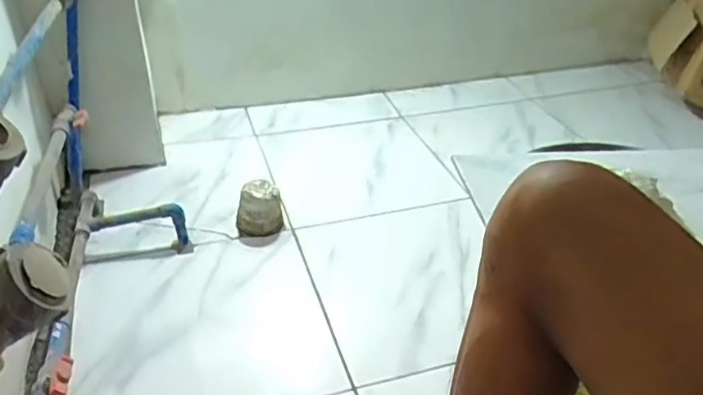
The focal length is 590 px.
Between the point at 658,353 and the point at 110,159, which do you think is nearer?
the point at 658,353

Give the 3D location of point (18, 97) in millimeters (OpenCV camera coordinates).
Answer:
(-528, -159, 941)

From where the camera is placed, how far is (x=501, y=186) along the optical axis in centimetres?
76.5

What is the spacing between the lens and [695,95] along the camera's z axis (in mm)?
1564

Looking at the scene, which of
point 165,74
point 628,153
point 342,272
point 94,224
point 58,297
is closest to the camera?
point 58,297

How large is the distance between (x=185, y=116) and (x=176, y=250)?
0.409 metres

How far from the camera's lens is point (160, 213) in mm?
1028

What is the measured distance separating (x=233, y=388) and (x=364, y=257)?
34.9cm

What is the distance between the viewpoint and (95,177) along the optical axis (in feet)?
3.958

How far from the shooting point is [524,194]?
1.421 feet

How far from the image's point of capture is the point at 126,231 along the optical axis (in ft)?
3.477

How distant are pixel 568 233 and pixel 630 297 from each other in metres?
0.070

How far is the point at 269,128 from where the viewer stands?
1.351 m

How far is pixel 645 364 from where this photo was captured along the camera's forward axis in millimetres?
449

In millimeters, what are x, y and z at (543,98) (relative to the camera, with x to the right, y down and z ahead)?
(547, -281, 1690)

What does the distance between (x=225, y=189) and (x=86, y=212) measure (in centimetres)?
26.5

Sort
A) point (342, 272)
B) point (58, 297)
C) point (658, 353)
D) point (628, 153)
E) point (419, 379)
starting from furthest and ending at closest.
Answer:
point (342, 272) → point (419, 379) → point (628, 153) → point (58, 297) → point (658, 353)

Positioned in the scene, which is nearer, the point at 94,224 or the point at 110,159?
the point at 94,224

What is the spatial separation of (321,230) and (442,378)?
0.397m

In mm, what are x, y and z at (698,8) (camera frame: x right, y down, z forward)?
(982, -535, 1681)

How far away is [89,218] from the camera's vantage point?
1008 mm

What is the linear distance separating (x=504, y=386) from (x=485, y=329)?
0.047 m

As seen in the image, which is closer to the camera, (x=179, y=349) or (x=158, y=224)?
(x=179, y=349)
